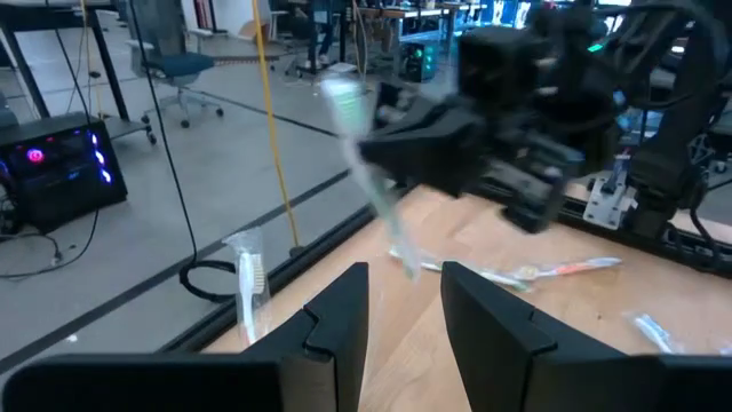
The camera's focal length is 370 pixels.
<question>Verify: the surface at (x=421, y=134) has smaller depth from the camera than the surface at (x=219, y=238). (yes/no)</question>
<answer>Yes</answer>
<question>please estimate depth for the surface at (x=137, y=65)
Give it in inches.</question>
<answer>115.0 inches</answer>
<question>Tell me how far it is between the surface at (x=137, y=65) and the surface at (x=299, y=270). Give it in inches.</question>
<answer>127.7 inches</answer>
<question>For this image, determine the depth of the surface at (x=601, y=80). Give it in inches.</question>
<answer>11.9 inches</answer>
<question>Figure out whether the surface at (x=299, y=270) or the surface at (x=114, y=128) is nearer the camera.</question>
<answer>The surface at (x=299, y=270)</answer>
